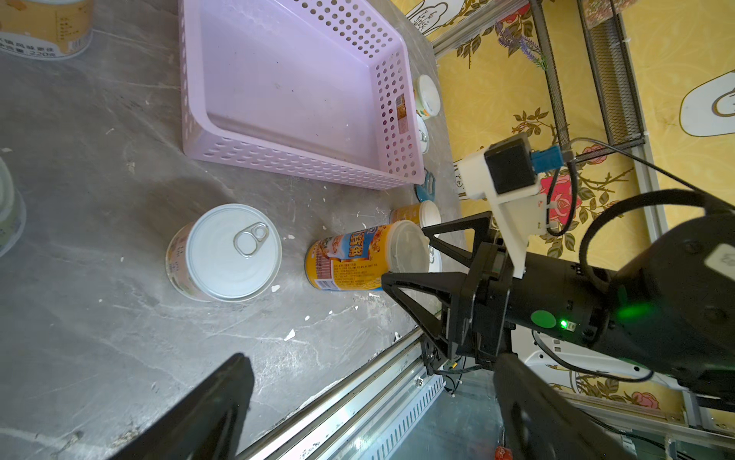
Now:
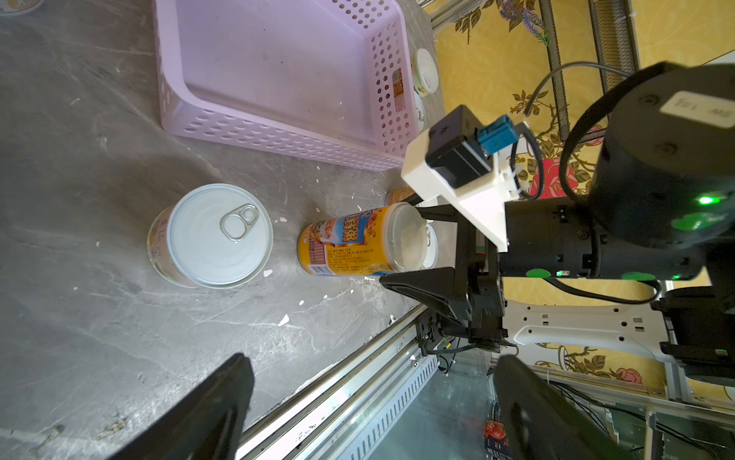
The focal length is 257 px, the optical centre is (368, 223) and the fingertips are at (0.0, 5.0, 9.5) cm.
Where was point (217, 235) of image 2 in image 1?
[231, 251]
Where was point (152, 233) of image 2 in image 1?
[171, 250]
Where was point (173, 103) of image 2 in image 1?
[195, 132]
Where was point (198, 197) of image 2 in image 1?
[215, 216]
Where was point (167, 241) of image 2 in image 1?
[186, 256]
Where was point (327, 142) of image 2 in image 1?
[334, 164]
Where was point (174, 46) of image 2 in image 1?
[199, 82]
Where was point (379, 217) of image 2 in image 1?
[383, 233]
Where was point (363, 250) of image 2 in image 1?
[368, 265]
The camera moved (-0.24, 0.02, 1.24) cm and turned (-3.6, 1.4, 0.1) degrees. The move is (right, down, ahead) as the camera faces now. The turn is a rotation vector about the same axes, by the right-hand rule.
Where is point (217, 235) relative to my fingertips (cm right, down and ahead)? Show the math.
Match in image 1: (231, 251)
Lens distortion: small
Without the rotation = (231, 251) rotated by (3.6, -1.4, -0.1) degrees = (224, 235)
Parallax in x = 224 − 217 = 7 px, too small to triangulate
Estimated depth ≈ 19.4 cm
Right of the camera = (x − centre x) × depth ÷ focal length = (217 − 368) × 19.4 ÷ 257 = -11.4 cm
Down from the camera = (y − centre y) × depth ÷ focal length = (235 − 223) × 19.4 ÷ 257 = 0.9 cm
From the fingertips = (right, down, depth) − fingertips = (-11.4, 0.9, 19.4) − (0.0, 5.0, 9.5) = (-11.4, -4.1, 9.9) cm
Between the fingers? no
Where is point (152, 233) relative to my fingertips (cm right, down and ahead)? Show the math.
Match in image 1: (171, 250)
Lens distortion: small
Without the rotation = (171, 250) rotated by (3.6, -1.4, -0.1) degrees = (162, 234)
Parallax in x = 162 − 152 = 10 px
Pixels from centre = 162 − 368 = -206 px
Depth = (focal length × move right − pixels from centre × move ahead) ÷ parallax = (257 × (-0.24) − (-206) × 1.24) ÷ 10 = (-61.68 − (-255.44)) ÷ 10 = 193.76 ÷ 10 = 19.4 cm
Right of the camera = (x − centre x) × depth ÷ focal length = (152 − 368) × 19.4 ÷ 257 = -16.3 cm
Down from the camera = (y − centre y) × depth ÷ focal length = (233 − 223) × 19.4 ÷ 257 = 0.8 cm
From the fingertips = (right, down, depth) − fingertips = (-16.3, 0.8, 19.4) − (0.0, 5.0, 9.5) = (-16.3, -4.2, 9.9) cm
Between the fingers? no
